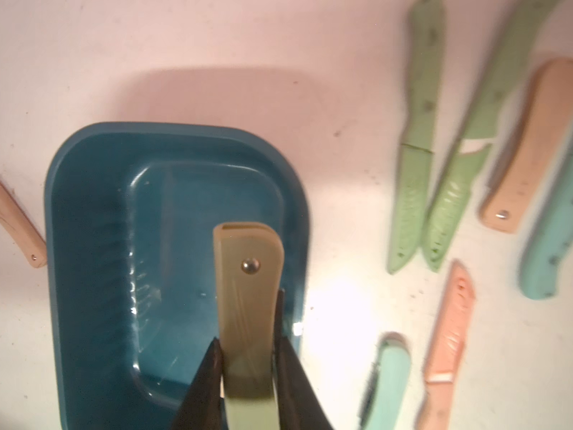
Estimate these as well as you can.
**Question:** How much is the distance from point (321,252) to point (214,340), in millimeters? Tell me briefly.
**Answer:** approx 124 mm

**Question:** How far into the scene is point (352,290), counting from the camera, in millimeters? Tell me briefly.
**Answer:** Close to 200 mm.

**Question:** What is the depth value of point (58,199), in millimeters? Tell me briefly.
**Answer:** Estimated at 144 mm.

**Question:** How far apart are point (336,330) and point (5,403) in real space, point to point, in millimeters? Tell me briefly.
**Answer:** Close to 387 mm.

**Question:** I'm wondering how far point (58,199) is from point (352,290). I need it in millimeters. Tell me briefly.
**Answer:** Close to 223 mm.

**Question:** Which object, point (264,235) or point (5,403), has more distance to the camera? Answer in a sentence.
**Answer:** I'd go with point (5,403).

